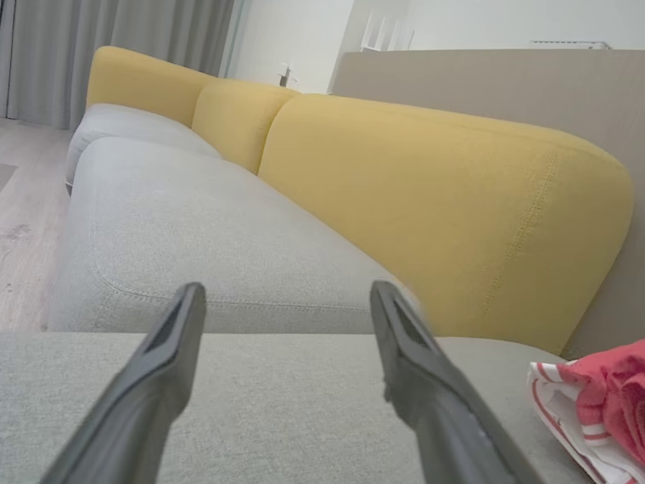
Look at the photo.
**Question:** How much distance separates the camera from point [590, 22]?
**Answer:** 124 cm

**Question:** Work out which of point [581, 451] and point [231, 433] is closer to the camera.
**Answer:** Point [231, 433]

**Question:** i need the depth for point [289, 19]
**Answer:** 232 cm

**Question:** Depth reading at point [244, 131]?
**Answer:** 173 cm

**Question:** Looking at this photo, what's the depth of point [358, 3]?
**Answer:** 179 cm

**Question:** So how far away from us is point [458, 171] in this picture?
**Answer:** 79 cm

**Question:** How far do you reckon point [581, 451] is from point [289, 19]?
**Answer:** 247 cm

